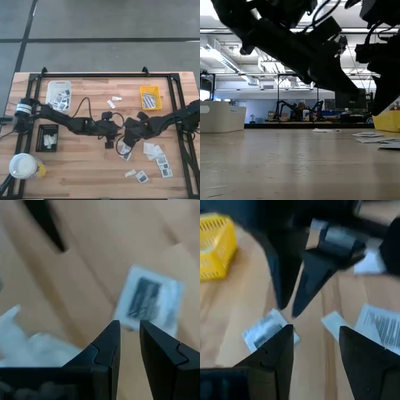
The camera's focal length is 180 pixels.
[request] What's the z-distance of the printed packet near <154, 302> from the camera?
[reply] 153 mm.
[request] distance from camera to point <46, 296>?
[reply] 152 mm.
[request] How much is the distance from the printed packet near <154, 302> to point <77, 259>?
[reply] 76 mm.
